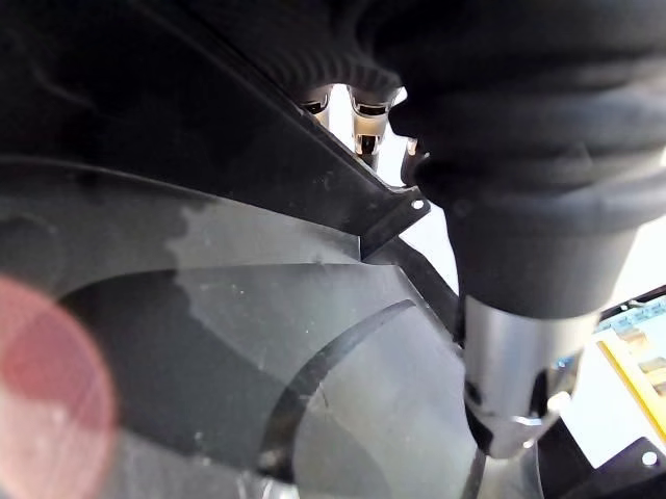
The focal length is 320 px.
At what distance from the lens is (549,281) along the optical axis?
71mm

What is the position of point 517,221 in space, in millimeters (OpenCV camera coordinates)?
(35, -9, 65)

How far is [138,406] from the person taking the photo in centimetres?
8.7

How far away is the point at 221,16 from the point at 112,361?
0.09 meters

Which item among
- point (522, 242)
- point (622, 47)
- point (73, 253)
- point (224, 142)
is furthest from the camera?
point (224, 142)

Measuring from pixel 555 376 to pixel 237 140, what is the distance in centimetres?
13.3

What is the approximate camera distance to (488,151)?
0.201ft

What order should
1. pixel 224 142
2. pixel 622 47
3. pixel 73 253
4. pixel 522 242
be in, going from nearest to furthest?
1. pixel 622 47
2. pixel 522 242
3. pixel 73 253
4. pixel 224 142

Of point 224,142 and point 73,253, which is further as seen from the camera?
point 224,142

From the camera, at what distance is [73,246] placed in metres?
0.09

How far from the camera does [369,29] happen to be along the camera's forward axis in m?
0.07

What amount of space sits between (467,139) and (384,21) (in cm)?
2.7

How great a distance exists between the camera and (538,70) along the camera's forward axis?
5.1 cm

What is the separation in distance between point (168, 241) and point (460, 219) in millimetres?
102

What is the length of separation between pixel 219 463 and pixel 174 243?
0.250 feet

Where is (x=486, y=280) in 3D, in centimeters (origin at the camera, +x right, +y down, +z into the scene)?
(3.5, 0.3, 8.0)

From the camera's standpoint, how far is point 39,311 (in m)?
0.08

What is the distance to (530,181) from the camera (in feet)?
0.20

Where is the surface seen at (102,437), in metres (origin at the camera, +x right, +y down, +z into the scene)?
(-0.056, 0.040, 0.077)

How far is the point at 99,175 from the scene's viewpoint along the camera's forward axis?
111 mm

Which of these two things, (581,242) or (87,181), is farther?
(87,181)

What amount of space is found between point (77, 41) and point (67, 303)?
0.211 feet

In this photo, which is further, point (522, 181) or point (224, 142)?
point (224, 142)
